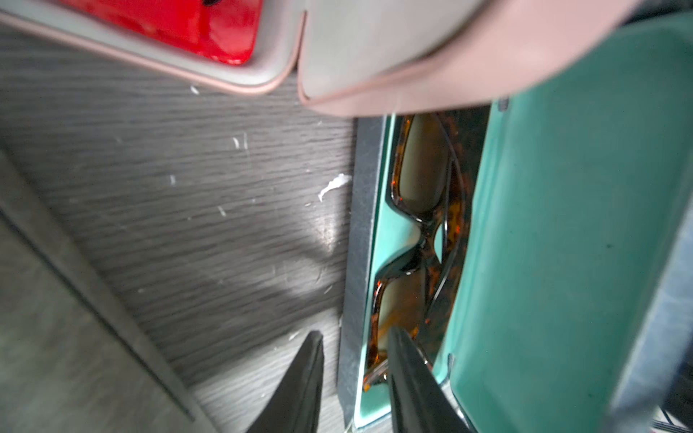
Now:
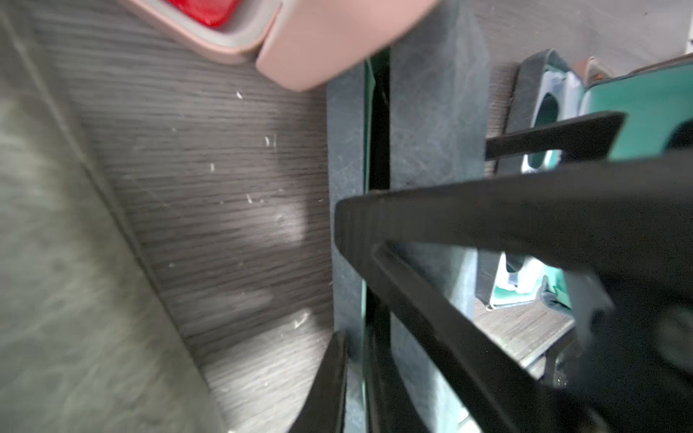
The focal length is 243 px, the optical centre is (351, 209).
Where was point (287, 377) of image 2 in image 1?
hidden
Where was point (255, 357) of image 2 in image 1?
[248, 372]
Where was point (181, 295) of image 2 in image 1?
[157, 320]
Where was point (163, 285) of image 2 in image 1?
[134, 312]
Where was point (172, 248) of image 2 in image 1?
[138, 273]
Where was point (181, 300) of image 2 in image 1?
[158, 324]
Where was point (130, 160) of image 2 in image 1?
[71, 181]
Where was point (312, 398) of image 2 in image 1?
on the gripper
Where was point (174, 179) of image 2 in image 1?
[129, 198]
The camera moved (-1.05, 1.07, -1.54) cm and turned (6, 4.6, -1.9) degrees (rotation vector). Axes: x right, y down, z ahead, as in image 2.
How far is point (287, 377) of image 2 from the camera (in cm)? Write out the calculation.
In image 1: hidden, so can't triangulate
Estimated depth ~ 11.1 cm
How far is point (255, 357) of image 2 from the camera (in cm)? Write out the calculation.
In image 1: (248, 372)
Lens distortion: small, but non-square pixels can throw off triangulation
Estimated depth ~ 10.1 cm
